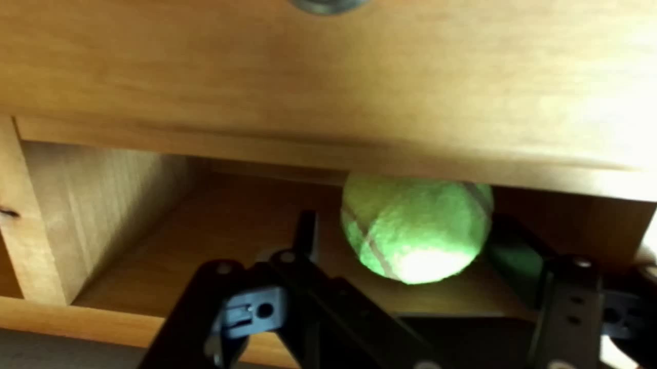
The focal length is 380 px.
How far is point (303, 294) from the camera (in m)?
0.096
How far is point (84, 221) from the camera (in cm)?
15.1
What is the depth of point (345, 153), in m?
0.110
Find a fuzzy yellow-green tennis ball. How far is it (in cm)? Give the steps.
Pixel: (419, 226)
Opposite edges: (341, 225), (487, 237)
Span in the image = sqrt((487 - 341)^2 + (237 - 225)^2) = 146 px
Real span ≈ 6.1 cm
Depth = focal length * real span / span in the image = 380 * 6.1 / 146 = 15.9 cm
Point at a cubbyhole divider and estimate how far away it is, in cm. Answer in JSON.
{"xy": [46, 230], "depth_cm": 13.4}
